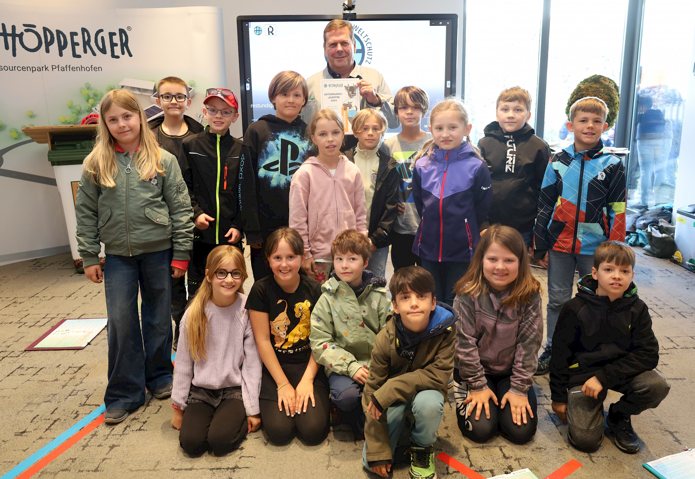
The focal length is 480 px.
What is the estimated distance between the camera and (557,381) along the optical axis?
1.81 meters

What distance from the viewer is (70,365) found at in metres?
2.40

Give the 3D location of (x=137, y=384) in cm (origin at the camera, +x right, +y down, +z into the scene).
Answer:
(-87, 60, 198)

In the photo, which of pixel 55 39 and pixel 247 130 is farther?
pixel 55 39

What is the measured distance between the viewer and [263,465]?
5.38 ft

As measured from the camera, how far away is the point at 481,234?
6.82 ft

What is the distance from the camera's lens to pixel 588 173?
6.82ft

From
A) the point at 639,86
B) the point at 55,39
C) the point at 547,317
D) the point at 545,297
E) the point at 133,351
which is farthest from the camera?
the point at 639,86

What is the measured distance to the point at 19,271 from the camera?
4.09 metres

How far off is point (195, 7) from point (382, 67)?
1.68m

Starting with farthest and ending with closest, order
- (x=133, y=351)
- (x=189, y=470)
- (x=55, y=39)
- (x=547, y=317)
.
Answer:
(x=55, y=39), (x=547, y=317), (x=133, y=351), (x=189, y=470)

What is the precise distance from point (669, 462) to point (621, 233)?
0.90 m

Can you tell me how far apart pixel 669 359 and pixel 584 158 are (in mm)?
1112

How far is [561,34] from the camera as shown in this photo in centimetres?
523

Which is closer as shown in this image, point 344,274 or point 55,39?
point 344,274

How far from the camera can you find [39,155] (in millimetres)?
4363

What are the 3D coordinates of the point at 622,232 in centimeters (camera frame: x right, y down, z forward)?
(118, -3, 205)

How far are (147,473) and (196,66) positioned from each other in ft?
11.8

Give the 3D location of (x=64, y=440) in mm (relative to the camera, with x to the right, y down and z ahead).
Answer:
(-1068, 757, 1802)

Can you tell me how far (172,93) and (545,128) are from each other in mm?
4500

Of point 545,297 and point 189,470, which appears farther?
point 545,297

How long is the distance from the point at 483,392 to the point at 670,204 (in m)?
4.03

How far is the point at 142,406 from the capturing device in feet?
6.64
